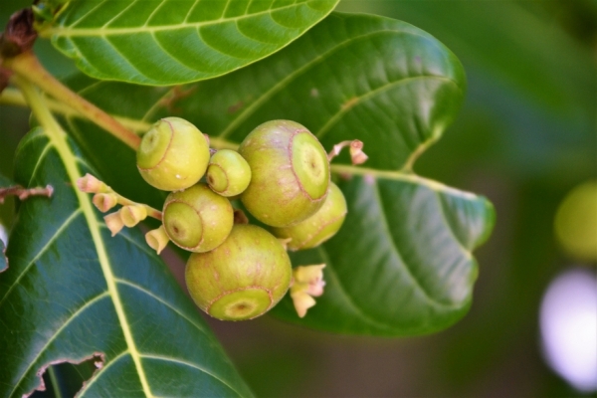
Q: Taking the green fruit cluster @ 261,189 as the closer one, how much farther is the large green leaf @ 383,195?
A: 5.8 cm
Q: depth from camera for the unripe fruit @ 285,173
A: 17.3 cm
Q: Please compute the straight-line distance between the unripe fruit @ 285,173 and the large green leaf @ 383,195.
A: 6.4 cm
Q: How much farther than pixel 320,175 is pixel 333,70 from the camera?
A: 3.8 cm
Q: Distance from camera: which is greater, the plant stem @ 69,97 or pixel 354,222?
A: pixel 354,222
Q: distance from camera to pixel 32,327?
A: 18.8 cm
